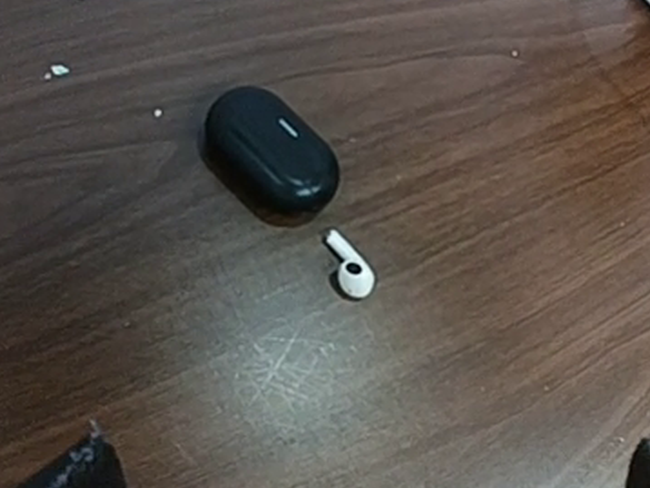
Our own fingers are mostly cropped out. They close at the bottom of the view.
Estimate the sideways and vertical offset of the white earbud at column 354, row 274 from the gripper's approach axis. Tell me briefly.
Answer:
You'd move 0.8 centimetres left and 6.2 centimetres down.
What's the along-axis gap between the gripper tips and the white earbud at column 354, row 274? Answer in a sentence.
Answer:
In the pointing direction, the distance still to close between the jaws and the white earbud at column 354, row 274 is 15.3 centimetres.
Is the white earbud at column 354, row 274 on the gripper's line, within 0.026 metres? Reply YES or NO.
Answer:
NO
